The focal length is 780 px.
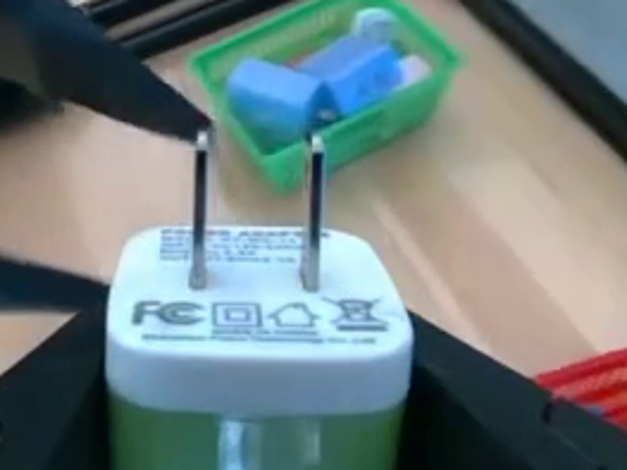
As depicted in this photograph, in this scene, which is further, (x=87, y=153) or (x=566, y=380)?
(x=87, y=153)

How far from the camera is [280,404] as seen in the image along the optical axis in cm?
7.8

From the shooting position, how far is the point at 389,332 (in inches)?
3.23

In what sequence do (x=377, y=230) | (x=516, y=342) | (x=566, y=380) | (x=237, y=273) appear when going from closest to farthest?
(x=237, y=273) → (x=566, y=380) → (x=516, y=342) → (x=377, y=230)

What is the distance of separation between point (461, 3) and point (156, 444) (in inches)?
23.48

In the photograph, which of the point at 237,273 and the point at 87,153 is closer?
the point at 237,273

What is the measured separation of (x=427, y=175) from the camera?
53.5 cm

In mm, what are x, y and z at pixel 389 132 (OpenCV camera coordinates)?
(49, -70, 538)

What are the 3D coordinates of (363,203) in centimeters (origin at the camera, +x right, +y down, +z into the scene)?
(3.0, -2.1, 52.2)

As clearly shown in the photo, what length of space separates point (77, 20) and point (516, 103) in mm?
428

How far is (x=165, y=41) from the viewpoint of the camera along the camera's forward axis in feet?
1.994

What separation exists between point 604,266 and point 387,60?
176 mm

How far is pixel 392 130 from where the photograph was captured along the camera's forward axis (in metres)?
0.537

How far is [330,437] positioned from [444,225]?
0.439 m

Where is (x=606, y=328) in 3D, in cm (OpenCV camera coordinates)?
(16.0, 5.1, 46.9)

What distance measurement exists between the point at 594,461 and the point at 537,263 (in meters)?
0.440

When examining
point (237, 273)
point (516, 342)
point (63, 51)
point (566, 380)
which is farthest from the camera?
point (516, 342)

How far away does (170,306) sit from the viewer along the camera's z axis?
82mm

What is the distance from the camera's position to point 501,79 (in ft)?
1.896

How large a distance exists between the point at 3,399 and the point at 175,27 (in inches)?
22.50

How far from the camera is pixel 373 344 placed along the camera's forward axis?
0.262 ft

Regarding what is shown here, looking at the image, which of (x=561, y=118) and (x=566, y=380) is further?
(x=561, y=118)

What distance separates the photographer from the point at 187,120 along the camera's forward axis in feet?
0.647
